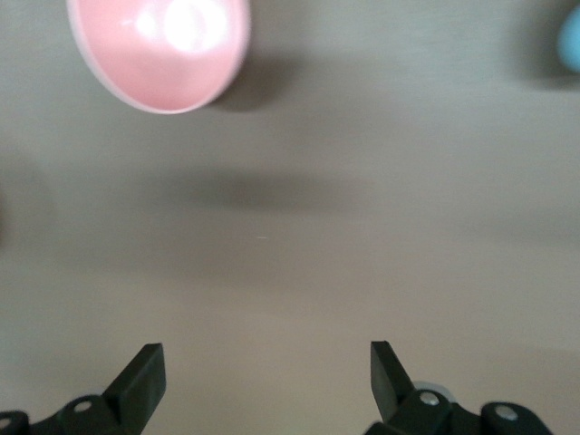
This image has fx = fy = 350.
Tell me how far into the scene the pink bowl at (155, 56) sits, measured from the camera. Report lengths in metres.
0.309 m

